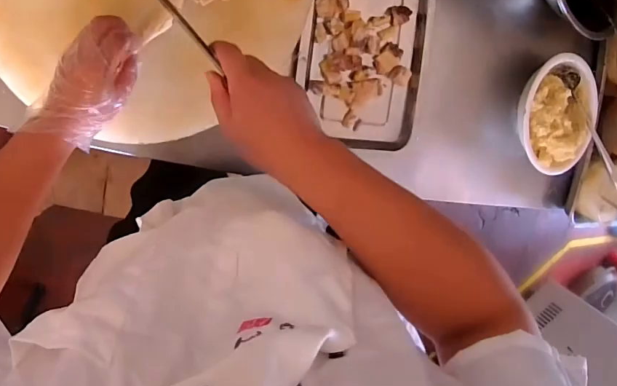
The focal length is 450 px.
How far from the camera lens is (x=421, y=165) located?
750mm

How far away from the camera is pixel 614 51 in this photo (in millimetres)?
775

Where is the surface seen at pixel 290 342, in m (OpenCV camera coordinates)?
(-0.007, 0.086, 0.247)

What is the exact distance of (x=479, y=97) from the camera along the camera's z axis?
787 mm

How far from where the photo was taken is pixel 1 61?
46.7 cm

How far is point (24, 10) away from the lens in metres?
0.449

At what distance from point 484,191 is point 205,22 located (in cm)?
61.3

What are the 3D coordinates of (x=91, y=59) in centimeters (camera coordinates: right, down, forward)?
(-22.9, -13.5, 41.8)

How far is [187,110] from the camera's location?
567mm

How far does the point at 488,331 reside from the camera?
37.9 centimetres

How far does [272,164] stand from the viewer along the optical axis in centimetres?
40.3

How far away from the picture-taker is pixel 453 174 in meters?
0.791

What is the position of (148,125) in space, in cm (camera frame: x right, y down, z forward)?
(-20.6, -8.3, 54.7)
